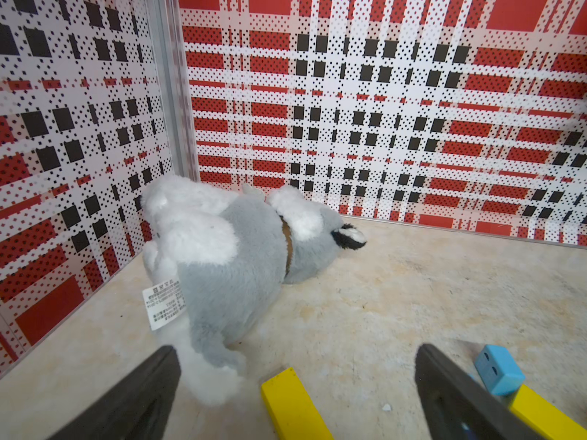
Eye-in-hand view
Tracing a straight line with your finger from the light-blue block @ (502, 376) toward the chunky yellow block @ (295, 414), do you move left or right?
A) left B) right

A)

To place a cup beside the light-blue block @ (502, 376) on the side away from the chunky yellow block @ (295, 414), should it go left or right of the light-blue block @ (502, 376) in the image?
A) left B) right

B)

